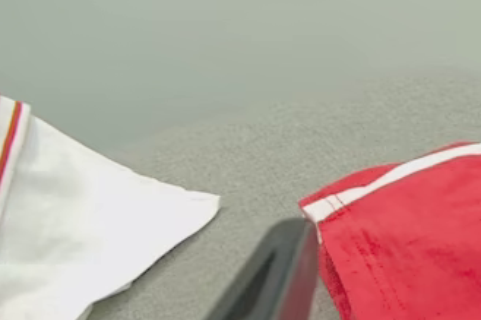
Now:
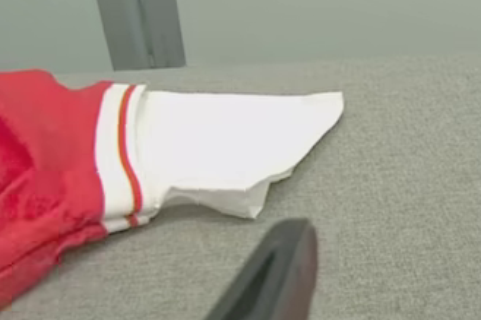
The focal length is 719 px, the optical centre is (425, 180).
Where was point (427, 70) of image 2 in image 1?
[214, 130]
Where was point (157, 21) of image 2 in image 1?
out of view
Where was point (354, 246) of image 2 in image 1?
[143, 298]
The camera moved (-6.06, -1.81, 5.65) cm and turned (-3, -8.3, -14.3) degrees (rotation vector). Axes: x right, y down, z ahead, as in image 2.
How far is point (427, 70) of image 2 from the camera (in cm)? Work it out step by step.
Same point in image 1: (214, 130)
Lens distortion: small
With the camera's turn undone = (214, 130) rotated by (3, 8.3, 14.3) degrees = (344, 58)
Parallax in x = 344 - 427 = -83 px
Pixels from centre = 344 - 425 = -81 px
Depth = (focal length * move right - pixels from centre * move ahead) / parallax = (719 * (-6.06) - (-81) * 5.65) / (-83) = (-4357.14 - (-457.65)) / (-83) = -3899.49 / (-83) = 47.0 cm
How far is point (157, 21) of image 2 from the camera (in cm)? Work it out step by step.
Same point in image 1: out of view, so can't triangulate
Depth ≈ 73.0 cm
